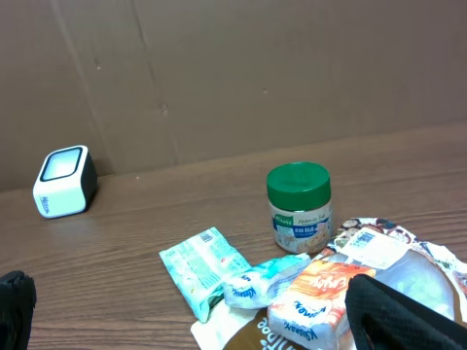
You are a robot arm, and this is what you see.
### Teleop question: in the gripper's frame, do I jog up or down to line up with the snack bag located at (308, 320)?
Down

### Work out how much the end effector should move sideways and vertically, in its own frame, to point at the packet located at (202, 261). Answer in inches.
0.2 inches right and 6.3 inches down

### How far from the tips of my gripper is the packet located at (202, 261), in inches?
10.2 inches

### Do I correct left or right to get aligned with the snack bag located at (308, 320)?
Right

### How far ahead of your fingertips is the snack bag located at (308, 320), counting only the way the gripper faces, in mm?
76 millimetres

